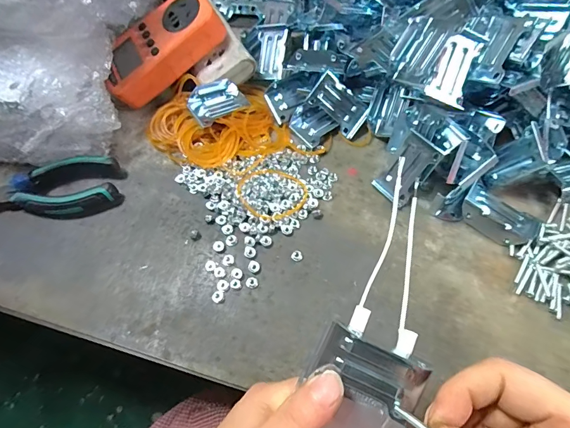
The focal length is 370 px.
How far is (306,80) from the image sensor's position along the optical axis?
37.6cm

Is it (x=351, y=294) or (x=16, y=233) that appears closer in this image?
(x=351, y=294)

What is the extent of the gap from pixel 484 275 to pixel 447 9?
0.228 meters

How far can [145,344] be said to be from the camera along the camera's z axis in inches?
10.94

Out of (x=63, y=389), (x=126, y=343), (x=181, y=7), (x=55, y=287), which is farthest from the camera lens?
(x=63, y=389)

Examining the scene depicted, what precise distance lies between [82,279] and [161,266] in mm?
68

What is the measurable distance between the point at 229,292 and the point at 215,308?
0.054ft

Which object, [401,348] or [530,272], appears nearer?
[401,348]

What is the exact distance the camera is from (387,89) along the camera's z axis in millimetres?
354

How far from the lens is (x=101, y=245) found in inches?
12.57

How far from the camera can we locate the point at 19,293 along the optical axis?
305mm

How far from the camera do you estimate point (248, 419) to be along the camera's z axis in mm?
193

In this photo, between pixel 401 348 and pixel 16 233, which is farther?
pixel 16 233

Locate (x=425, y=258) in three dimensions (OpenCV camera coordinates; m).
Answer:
(0.115, 0.036, 0.300)

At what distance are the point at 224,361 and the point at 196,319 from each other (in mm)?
40

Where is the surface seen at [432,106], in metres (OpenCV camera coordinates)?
(0.125, -0.091, 0.313)

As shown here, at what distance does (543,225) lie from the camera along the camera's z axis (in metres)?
0.306

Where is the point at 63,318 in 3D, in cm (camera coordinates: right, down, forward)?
(-17.6, 8.3, 29.2)

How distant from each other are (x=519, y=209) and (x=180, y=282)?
0.292 metres

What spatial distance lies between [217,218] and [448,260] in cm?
19.6

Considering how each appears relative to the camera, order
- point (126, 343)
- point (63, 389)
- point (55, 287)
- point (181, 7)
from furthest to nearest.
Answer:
point (63, 389) > point (181, 7) > point (55, 287) > point (126, 343)

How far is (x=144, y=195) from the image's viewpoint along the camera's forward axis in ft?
1.121

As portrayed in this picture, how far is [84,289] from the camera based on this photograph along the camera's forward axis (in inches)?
12.01
